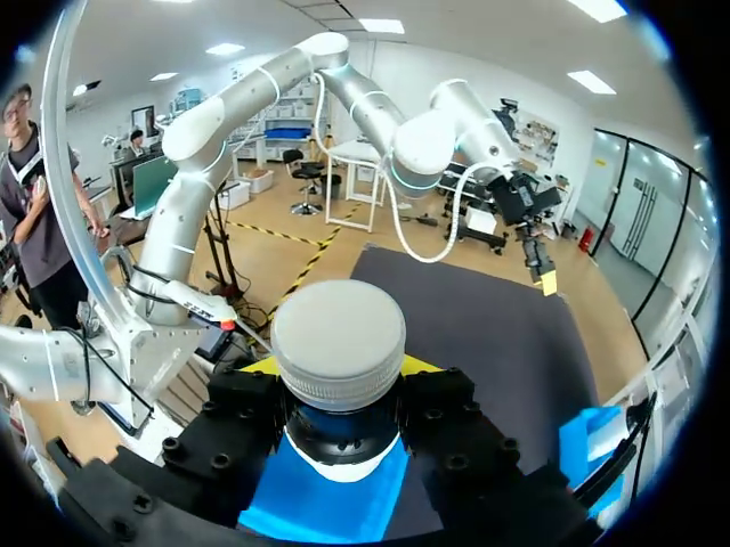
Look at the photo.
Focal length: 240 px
How far are the point at (471, 201) and the bottle at (339, 340) from each other in centimeters?
Straight line: 286.1 cm.
Checking: how far is the point at (305, 125) from the point at (373, 445) in centimeters?
I'd say 433.4 cm.
Which is the closer of the two, the point at (471, 201) or the bottle at (339, 340)?
The nearer one is the bottle at (339, 340).
